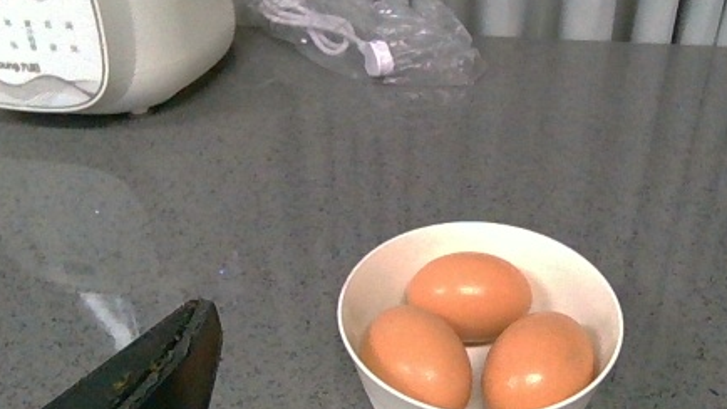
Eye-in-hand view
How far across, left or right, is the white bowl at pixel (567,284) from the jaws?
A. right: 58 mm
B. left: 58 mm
A
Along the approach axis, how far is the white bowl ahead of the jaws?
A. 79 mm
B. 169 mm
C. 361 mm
B
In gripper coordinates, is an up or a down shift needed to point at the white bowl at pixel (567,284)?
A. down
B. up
A
